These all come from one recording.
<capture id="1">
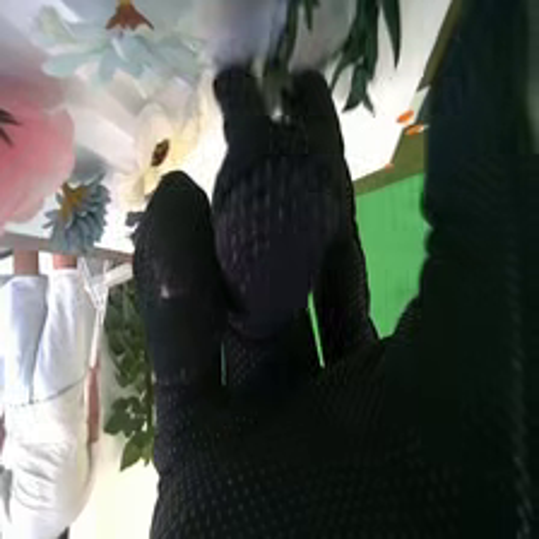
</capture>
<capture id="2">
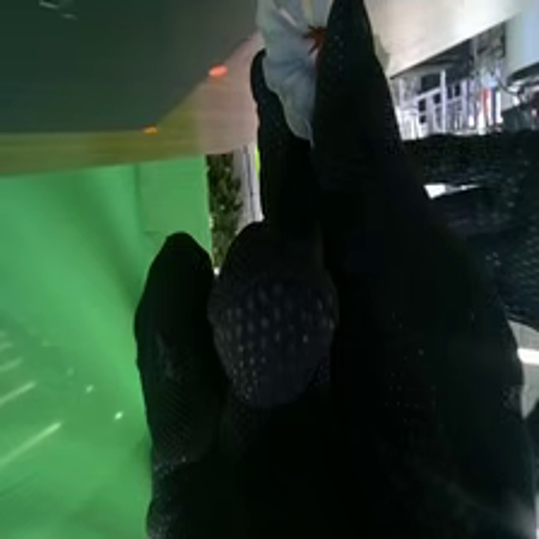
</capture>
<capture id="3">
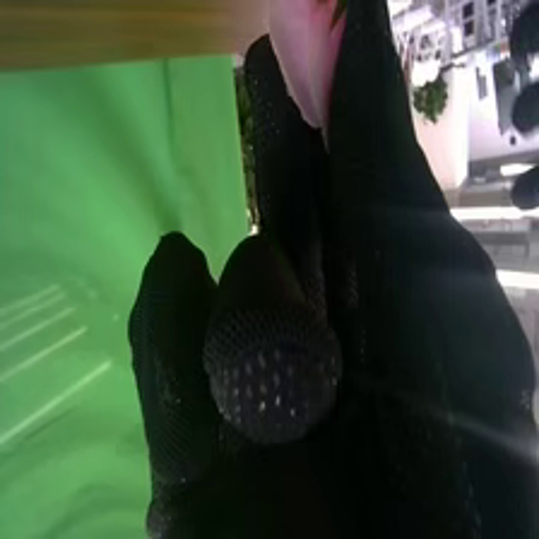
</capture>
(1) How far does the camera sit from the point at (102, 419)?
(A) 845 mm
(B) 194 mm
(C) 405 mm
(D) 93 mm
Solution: (A)
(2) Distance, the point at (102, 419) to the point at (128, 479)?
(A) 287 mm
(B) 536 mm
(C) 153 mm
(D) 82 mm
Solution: (C)
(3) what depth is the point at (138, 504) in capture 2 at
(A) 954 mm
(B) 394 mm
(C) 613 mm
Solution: (A)
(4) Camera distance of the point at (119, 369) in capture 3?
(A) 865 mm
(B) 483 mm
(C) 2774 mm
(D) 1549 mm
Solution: (A)
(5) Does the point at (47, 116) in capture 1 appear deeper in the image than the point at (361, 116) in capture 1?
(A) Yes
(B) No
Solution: (B)
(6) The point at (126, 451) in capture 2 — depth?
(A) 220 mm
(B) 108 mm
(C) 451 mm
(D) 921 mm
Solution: (D)
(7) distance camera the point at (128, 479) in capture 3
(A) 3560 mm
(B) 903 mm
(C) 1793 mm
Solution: (B)
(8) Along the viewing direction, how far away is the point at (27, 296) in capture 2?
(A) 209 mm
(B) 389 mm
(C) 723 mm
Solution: (C)
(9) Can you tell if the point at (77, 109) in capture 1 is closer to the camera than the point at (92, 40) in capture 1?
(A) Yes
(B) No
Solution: (B)
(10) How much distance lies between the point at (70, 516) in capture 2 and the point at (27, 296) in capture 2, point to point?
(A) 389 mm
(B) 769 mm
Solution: (A)
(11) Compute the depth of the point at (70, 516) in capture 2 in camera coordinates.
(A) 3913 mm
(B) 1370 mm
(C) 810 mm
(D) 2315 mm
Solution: (C)
